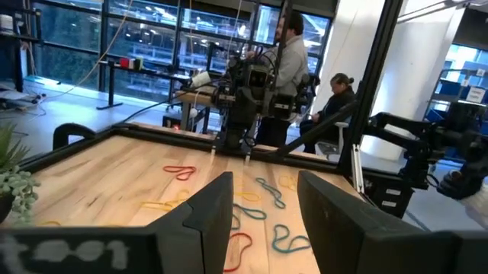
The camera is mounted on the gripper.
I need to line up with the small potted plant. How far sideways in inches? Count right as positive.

-12.3

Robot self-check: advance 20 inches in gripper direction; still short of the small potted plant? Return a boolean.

False

